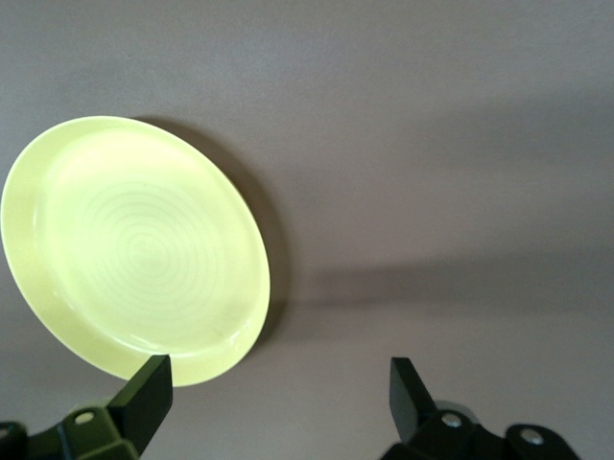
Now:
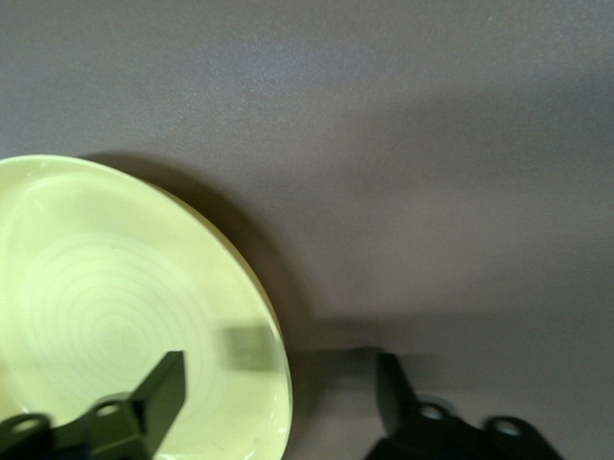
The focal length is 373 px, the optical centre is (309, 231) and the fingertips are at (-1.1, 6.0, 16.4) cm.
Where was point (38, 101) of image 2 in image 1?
[92, 79]
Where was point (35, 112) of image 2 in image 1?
[89, 87]
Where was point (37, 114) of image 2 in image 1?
[92, 88]
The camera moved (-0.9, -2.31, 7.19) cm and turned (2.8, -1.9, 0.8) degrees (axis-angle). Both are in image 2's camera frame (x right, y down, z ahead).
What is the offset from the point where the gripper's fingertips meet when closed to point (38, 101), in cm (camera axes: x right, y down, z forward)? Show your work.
Match in image 1: (92, 79)
Lens distortion: small
With the camera's turn undone = (92, 79) rotated by (-2.8, 1.9, -0.8) degrees = (110, 105)
Disparity in x = 110 - 38 = 72 px
Pixels from centre = 110 - 309 = -199 px
Depth = (focal length * move right - pixels from centre * move ahead) / disparity = (373 * (-0.9) - (-199) * 7.19) / 72 = (-335.7 - (-1430.81)) / 72 = 1095.11 / 72 = 15.2 cm
Right of the camera ~ -11.2 cm
Down from the camera ~ -5.4 cm
From the fingertips = (right, down, depth) - fingertips = (-11.2, -5.4, 15.2) - (-1.1, 6.0, 16.4) = (-10.1, -11.4, -1.2) cm
Would the fingertips close on that exact spot? no
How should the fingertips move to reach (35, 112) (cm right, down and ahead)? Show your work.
Match in image 1: (89, 87)
Lens distortion: small
With the camera's turn undone = (89, 87) rotated by (-2.8, 1.9, -0.8) degrees = (107, 113)
Disparity in x = 107 - 35 = 72 px
Pixels from centre = 107 - 309 = -202 px
Depth = (focal length * move right - pixels from centre * move ahead) / disparity = (373 * (-0.9) - (-202) * 7.19) / 72 = (-335.7 - (-1452.38)) / 72 = 1116.68 / 72 = 15.5 cm
Right of the camera ~ -11.6 cm
Down from the camera ~ -5.0 cm
From the fingertips = (right, down, depth) - fingertips = (-11.6, -5.0, 15.5) - (-1.1, 6.0, 16.4) = (-10.5, -11.0, -0.9) cm
Would the fingertips close on that exact spot? no
